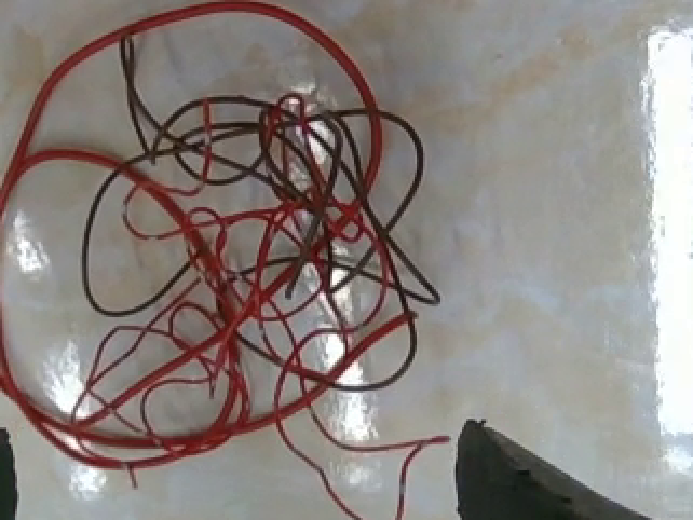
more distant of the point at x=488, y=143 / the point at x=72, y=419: The point at x=72, y=419.
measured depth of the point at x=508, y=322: 27.4 cm.
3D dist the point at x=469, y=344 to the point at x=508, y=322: 1.4 cm.
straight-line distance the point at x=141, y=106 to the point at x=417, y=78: 8.8 cm.
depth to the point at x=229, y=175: 27.6 cm.
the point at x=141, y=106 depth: 27.4 cm.
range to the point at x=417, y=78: 26.1 cm.
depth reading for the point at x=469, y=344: 27.8 cm.
